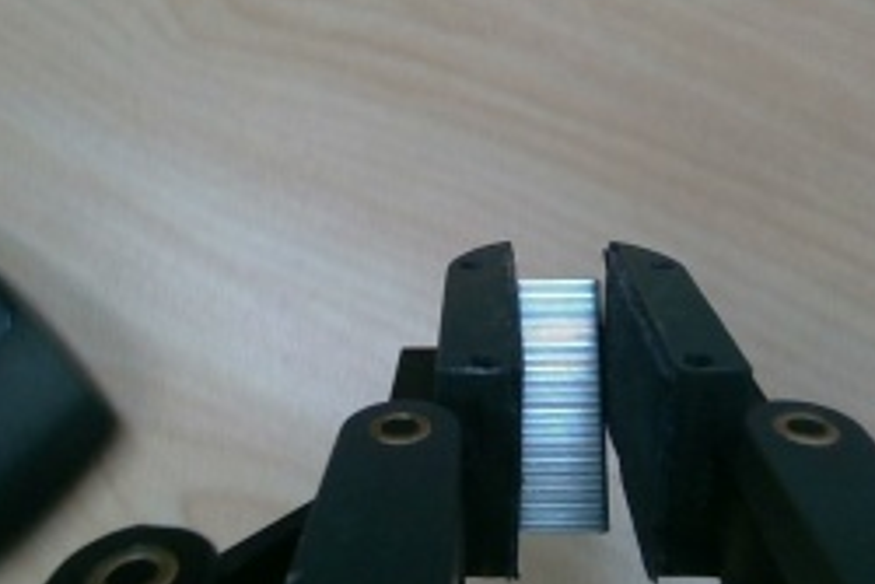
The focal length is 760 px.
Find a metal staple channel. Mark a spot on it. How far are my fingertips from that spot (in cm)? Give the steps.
Where the fingertips would meet: pixel (555, 302), depth ≈ 11.2 cm
Metal staple channel: pixel (554, 302), depth ≈ 10.2 cm
Ahead = object depth - fingertip depth = 10.2 - 11.2 = -1.0 cm
Right of the fingertips ≈ -0.1 cm
Down from the fingertips ≈ -0.1 cm
Distance = √(ahead² + right² + down²) = √((-1.0)² + (-0.1)² + (-0.1)²) = 1.0 cm
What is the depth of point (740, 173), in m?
0.182
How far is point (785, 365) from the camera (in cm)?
15.8
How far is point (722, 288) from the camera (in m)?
0.168
